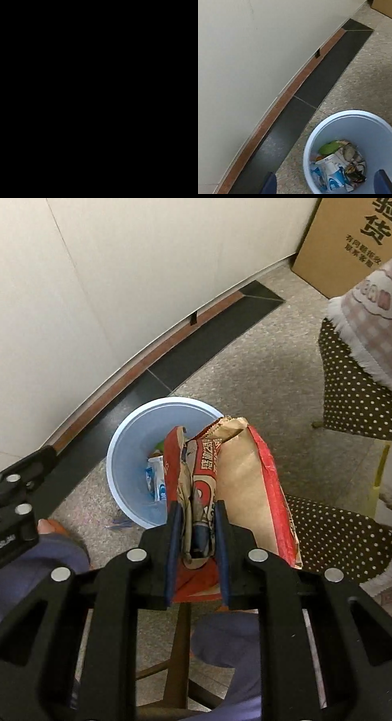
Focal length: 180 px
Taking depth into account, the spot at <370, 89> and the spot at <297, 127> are thirty-six centimetres apart.
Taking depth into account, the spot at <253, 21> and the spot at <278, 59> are nineteen centimetres apart.
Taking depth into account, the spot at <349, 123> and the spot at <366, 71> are forty centimetres apart.
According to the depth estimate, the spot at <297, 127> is sixty-eight centimetres from the camera.
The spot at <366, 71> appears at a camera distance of seventy-seven centimetres.
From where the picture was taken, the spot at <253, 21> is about thirty-four centimetres away.
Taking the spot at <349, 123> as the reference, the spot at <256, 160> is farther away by seventeen centimetres.
